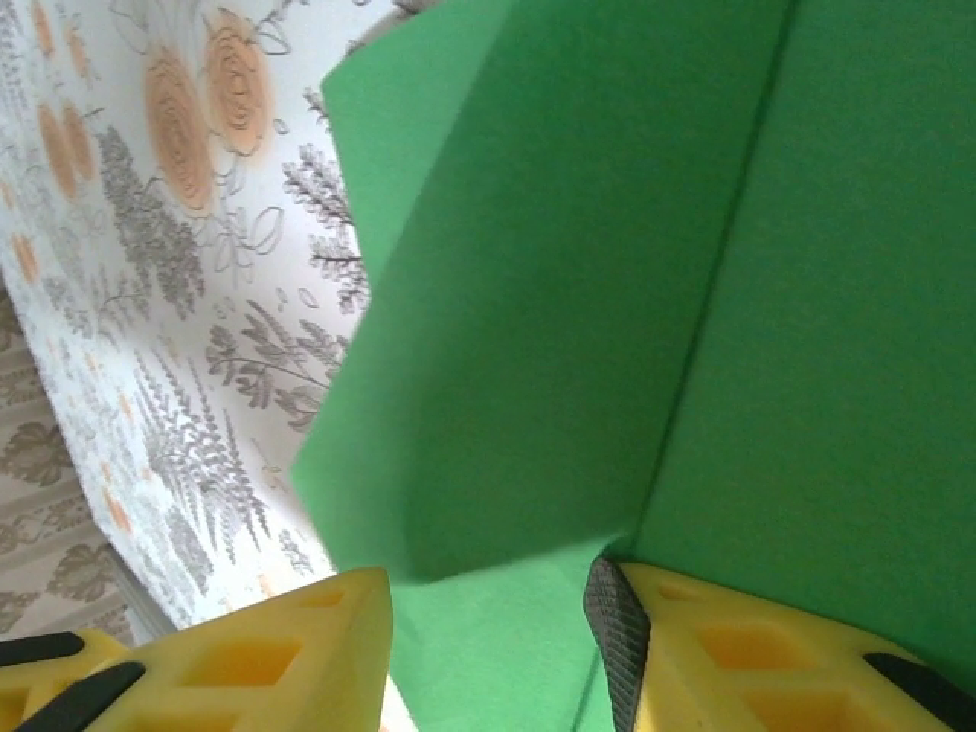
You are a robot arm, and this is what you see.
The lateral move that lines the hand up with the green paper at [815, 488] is 3.5 cm right.
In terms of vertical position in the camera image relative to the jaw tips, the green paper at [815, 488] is further up.
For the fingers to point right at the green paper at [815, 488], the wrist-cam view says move up.
